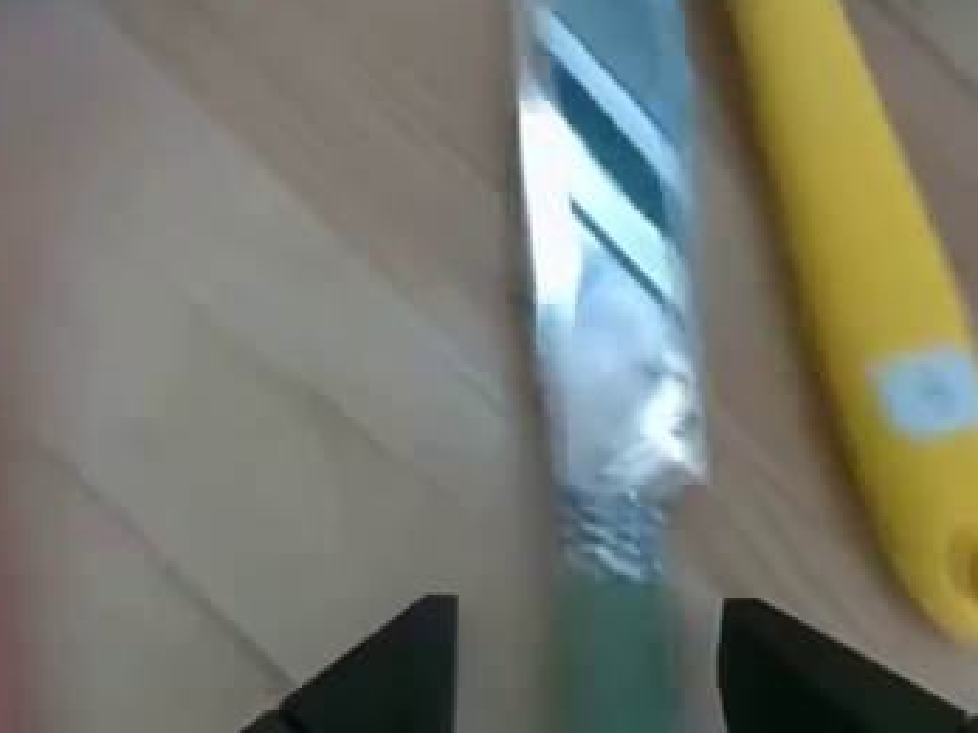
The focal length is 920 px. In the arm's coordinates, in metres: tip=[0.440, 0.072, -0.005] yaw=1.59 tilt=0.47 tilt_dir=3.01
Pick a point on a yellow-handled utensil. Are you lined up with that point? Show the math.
Yellow-handled utensil: pixel (875, 303)
Where the gripper would land: (585, 629)
Gap right in the picture ≈ 0.035 m
Gap up in the picture ≈ 0.040 m
Picture right, in the arm's axes = (cos(yaw), sin(yaw)) = (cos(1.59), sin(1.59)) = (-0.019, 1.000)
Picture up, in the arm's axes = (-sin(yaw), cos(yaw)) = (-1.000, -0.019)
Move = gap right × picture right + gap up × picture up = 0.035 × (-0.019, 1.000) + 0.040 × (-1.000, -0.019) = (-0.041, 0.034) m
Goal = tip + move = (0.440, 0.072) + (-0.041, 0.034) = (0.399, 0.106) m
Distance to move = √((-0.041)² + 0.034²) = 0.053 m
Lined up (within 0.02 m)? 0.053 ≥ 0.02, so no
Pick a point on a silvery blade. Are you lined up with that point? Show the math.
Silvery blade: pixel (601, 475)
Where the gripper would land: (585, 629)
Gap right in the picture ≈ 0.001 m
Gap up in the picture ≈ 0.019 m
Picture right, in the arm's axes = (cos(yaw), sin(yaw)) = (cos(1.59), sin(1.59)) = (-0.019, 1.000)
Picture up, in the arm's axes = (-sin(yaw), cos(yaw)) = (-1.000, -0.019)
Move = gap right × picture right + gap up × picture up = 0.001 × (-0.019, 1.000) + 0.019 × (-1.000, -0.019) = (-0.019, 0.001) m
Goal = tip + move = (0.440, 0.072) + (-0.019, 0.001) = (0.421, 0.073) m
Distance to move = √((-0.019)² + 0.001²) = 0.019 m
Lined up (within 0.02 m)? 0.019 < 0.02, so yes
